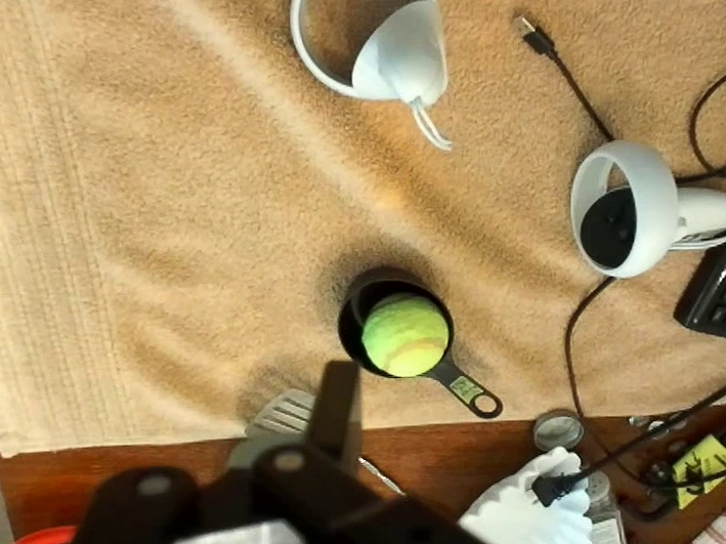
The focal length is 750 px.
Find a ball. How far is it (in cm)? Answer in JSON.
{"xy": [404, 332], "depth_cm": 53.8}
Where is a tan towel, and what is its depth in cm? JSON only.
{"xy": [163, 194], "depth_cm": 52.4}
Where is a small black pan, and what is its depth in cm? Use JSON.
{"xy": [382, 283], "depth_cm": 56.0}
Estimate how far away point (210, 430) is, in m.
0.619
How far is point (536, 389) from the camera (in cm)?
64.4
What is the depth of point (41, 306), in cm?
55.2
